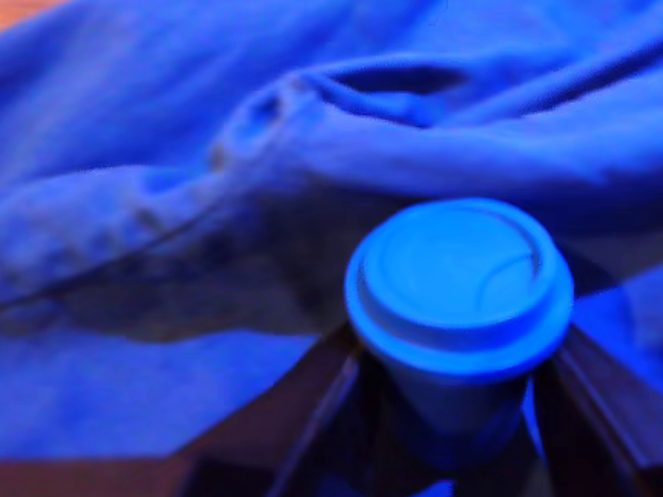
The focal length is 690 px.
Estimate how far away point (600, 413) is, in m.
0.086
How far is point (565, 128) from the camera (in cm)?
13.0
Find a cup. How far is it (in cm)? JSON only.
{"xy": [459, 287], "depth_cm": 9.6}
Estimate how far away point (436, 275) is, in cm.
9.8
